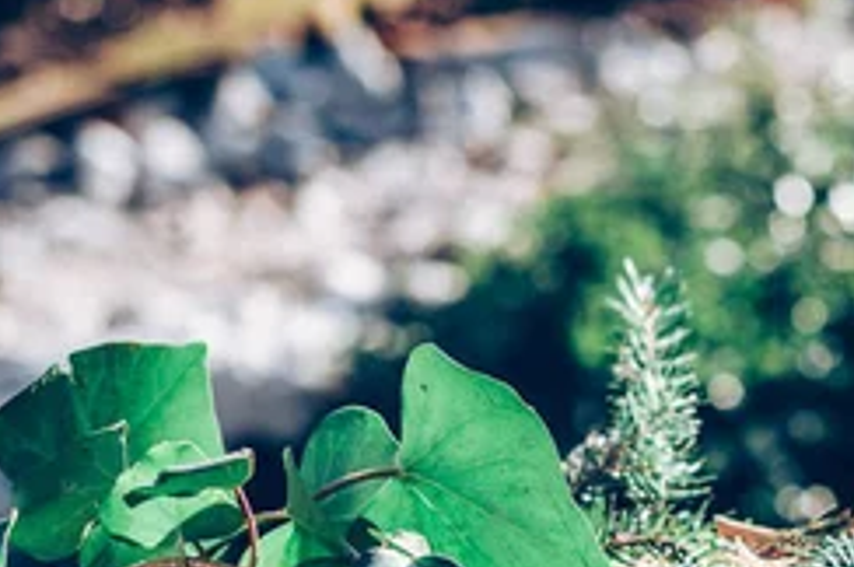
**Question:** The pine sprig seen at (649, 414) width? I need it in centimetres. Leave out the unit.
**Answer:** 2.5

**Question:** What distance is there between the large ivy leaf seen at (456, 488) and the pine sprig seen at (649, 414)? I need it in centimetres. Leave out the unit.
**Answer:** 14.1

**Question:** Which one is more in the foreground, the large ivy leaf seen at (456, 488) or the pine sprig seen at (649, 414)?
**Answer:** large ivy leaf

